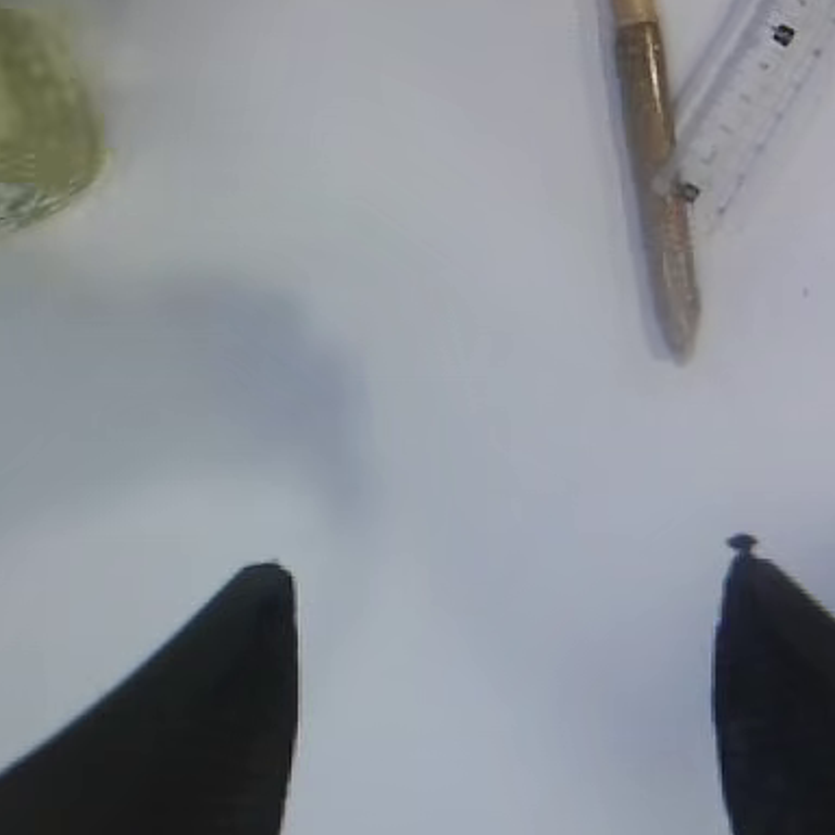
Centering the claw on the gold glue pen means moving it 4.2 cm to the right and 2.7 cm up.
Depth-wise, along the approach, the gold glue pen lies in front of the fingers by 20.8 cm.
